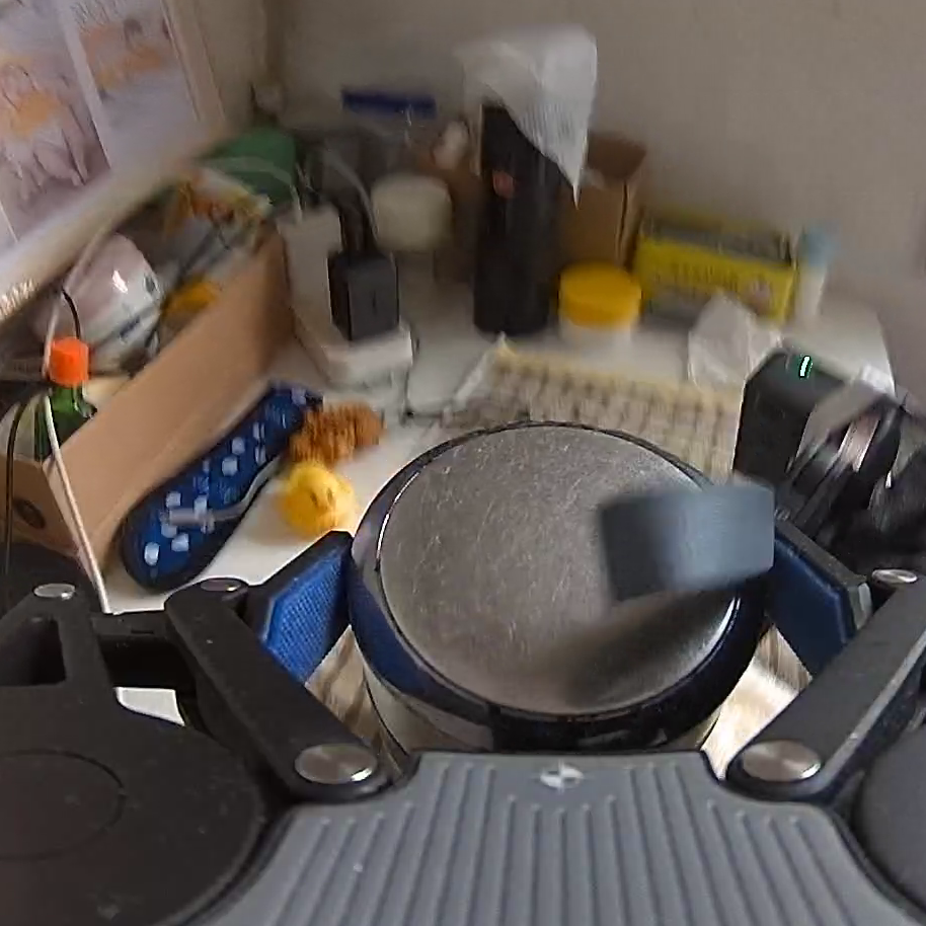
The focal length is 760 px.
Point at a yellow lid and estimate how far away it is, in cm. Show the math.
Pixel: (596, 293)
Edges: (559, 295), (640, 295)
Size in pixels = 640 - 559 = 81 px
Actual size ~ 6.7 cm
Distance = focal length * actual size / size in pixels = 760 * 6.7 / 81 = 62.9 cm
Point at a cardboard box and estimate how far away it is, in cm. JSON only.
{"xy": [602, 224], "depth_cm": 62.0}
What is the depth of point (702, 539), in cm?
10.7
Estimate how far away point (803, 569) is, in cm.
10.8
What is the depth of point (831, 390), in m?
0.330
